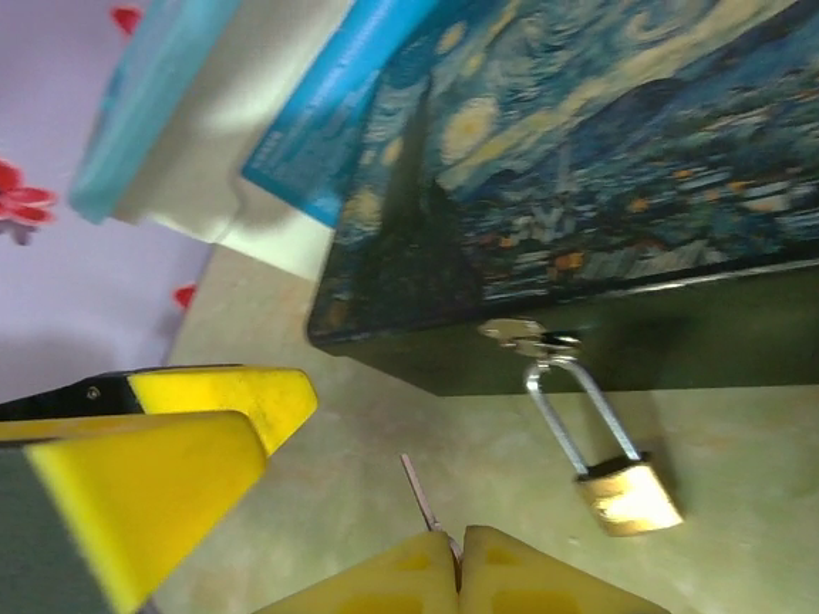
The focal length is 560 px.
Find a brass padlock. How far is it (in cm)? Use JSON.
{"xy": [623, 493], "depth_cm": 19.3}
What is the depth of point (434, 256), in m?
0.213
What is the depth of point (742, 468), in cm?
19.0
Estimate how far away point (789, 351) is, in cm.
16.1
